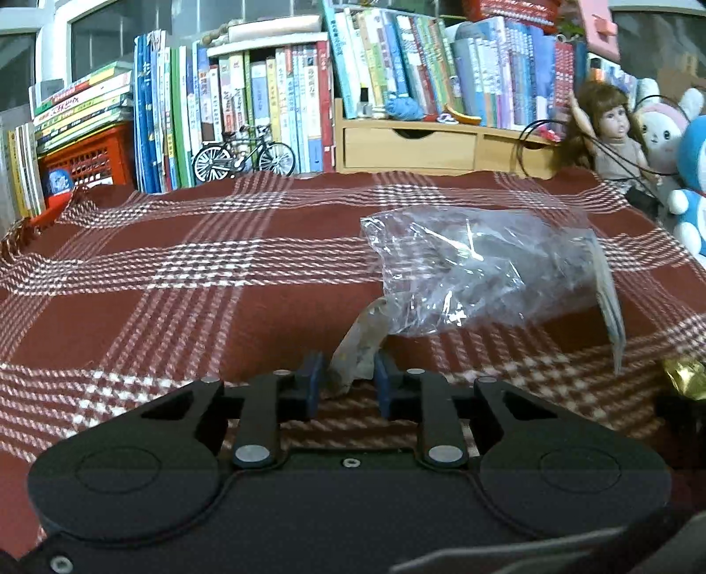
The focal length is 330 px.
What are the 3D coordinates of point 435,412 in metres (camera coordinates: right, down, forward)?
(0.021, 0.033, 0.075)

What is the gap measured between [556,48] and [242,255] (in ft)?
2.290

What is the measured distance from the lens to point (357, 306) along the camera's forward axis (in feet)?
0.706

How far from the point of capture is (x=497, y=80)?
475mm

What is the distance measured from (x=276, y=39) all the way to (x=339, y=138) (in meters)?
0.209

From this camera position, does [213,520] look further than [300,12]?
No

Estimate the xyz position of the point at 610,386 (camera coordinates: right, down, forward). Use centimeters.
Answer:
(15.4, 6.4, 14.3)

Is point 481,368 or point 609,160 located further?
point 609,160

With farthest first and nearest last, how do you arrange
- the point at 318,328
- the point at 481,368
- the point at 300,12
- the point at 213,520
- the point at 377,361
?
the point at 300,12, the point at 318,328, the point at 481,368, the point at 377,361, the point at 213,520

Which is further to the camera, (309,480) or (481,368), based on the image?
(481,368)

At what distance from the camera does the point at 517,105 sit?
51.6 centimetres

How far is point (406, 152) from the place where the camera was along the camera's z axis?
20.65 inches

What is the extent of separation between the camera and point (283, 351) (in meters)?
0.179

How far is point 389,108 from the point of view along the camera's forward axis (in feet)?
1.673

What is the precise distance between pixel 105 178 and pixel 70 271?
0.301 metres

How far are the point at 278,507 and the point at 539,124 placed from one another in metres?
0.689

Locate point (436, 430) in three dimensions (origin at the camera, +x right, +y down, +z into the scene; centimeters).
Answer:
(1.9, 3.4, 6.7)

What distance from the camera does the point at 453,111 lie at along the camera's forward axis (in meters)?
0.523

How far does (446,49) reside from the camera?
48.9cm

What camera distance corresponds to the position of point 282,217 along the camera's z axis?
1.122ft

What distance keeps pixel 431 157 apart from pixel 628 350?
0.451 m

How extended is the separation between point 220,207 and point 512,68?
0.566m

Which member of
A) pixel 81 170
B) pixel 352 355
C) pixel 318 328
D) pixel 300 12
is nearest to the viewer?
pixel 352 355
